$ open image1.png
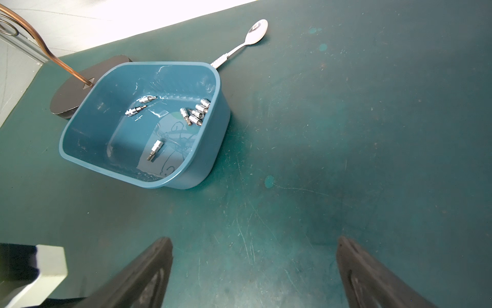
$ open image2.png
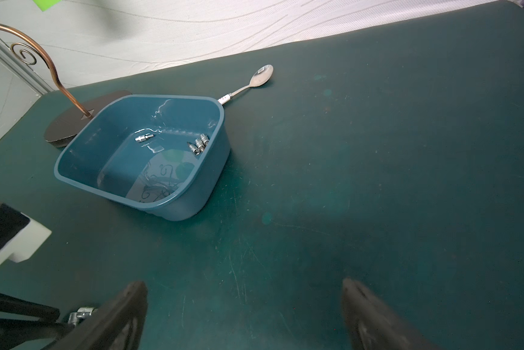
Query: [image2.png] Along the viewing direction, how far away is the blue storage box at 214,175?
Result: 27.3 cm
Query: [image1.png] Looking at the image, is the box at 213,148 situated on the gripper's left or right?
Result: left
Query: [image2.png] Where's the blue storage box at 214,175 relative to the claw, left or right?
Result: left
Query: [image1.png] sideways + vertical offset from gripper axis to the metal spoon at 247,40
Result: left 0.5 cm, up 11.8 cm
